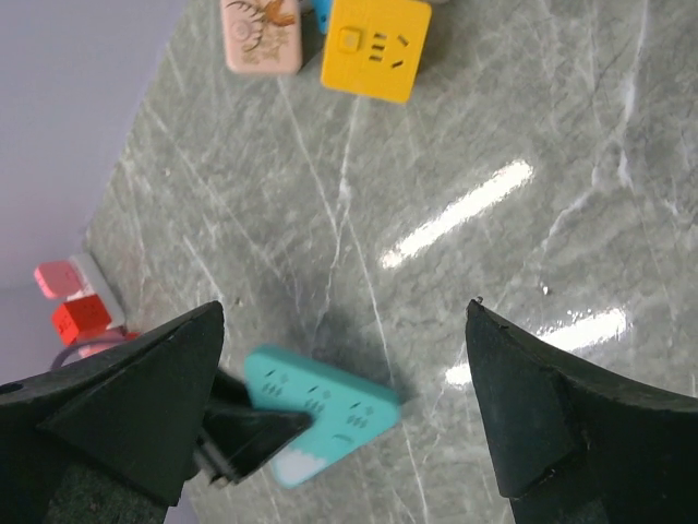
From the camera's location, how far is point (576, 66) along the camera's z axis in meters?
0.255

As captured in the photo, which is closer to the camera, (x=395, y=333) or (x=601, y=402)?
(x=601, y=402)

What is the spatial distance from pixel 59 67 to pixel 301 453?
0.462m

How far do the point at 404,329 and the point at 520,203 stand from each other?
15.5 centimetres

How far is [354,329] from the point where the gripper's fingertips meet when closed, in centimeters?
28.3

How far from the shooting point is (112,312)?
750mm

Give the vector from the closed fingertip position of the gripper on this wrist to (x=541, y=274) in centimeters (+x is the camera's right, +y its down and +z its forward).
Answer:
(13.6, -0.8, 15.3)

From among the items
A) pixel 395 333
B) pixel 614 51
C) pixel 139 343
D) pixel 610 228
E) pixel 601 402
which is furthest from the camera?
pixel 395 333

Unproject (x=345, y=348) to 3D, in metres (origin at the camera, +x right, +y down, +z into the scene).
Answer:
(-0.012, 0.092, 0.445)

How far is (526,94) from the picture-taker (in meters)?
0.276

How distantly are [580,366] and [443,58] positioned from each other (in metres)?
0.268

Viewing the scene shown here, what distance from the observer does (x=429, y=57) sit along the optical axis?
0.307 m

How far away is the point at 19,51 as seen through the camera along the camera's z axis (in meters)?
0.403

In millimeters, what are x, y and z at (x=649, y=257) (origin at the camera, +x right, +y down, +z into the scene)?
(179, -2, 259)

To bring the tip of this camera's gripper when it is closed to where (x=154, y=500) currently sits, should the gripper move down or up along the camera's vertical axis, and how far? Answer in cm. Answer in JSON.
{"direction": "down", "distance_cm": 3.9}

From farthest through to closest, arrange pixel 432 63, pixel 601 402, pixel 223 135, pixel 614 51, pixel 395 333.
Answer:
pixel 223 135
pixel 395 333
pixel 432 63
pixel 614 51
pixel 601 402

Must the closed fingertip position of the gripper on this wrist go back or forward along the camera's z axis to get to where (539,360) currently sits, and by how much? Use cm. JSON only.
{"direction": "back", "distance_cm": 5.7}

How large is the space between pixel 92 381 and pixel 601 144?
282 millimetres

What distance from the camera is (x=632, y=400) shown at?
6.8cm

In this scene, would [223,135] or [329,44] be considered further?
[223,135]

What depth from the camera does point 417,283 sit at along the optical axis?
36.8cm

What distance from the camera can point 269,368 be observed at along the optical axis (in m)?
0.391

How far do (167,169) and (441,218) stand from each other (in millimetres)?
389

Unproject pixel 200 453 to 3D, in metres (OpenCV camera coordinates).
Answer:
(-0.140, 0.173, 0.380)

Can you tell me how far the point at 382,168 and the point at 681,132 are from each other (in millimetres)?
200

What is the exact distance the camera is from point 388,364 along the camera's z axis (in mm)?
414
